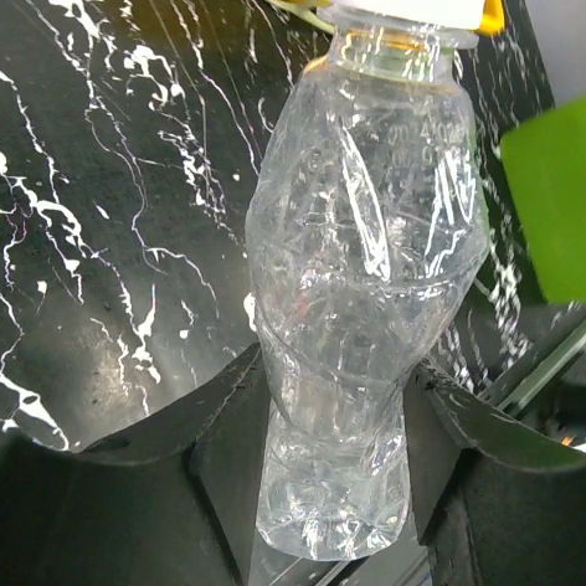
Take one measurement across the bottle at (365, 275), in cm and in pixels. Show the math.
Real span: about 5.4 cm
Edges: (252, 275), (473, 275)
Span in pixels = 473 - 252 = 221 px
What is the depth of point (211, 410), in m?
0.092
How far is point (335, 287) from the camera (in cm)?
10.9
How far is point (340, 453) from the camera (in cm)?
14.4
